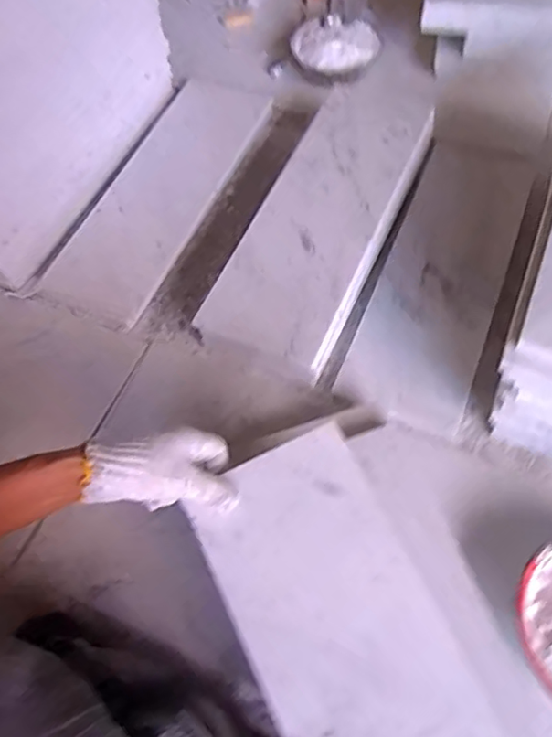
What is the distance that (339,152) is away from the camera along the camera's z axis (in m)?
0.762

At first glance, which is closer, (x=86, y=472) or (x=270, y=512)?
(x=86, y=472)

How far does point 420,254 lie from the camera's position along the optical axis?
0.759m

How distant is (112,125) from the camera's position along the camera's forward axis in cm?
84.6

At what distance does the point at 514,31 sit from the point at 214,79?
1.590ft

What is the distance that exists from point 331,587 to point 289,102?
76.5 centimetres

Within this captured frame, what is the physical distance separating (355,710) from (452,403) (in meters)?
0.353

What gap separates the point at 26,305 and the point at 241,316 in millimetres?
341

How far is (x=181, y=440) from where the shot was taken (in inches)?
18.64

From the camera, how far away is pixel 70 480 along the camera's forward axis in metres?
0.429

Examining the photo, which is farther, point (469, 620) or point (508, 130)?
point (508, 130)

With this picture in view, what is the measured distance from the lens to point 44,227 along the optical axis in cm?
78.5

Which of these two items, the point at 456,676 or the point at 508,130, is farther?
the point at 508,130

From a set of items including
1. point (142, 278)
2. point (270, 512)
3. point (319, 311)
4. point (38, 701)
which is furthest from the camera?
point (142, 278)

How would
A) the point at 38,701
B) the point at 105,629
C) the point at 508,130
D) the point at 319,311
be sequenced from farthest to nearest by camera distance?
1. the point at 508,130
2. the point at 319,311
3. the point at 105,629
4. the point at 38,701

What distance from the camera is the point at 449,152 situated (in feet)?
2.822

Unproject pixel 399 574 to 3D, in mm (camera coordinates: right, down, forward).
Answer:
(105, 175, 474)

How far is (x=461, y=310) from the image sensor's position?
72.1 cm

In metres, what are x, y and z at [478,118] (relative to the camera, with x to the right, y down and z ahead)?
(0.324, -0.400, 0.892)

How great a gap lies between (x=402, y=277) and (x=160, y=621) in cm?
50.7

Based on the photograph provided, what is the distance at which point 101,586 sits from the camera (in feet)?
1.926

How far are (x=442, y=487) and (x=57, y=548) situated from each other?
16.49 inches

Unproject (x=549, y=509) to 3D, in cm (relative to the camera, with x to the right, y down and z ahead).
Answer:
(29.5, 15.2, 60.1)
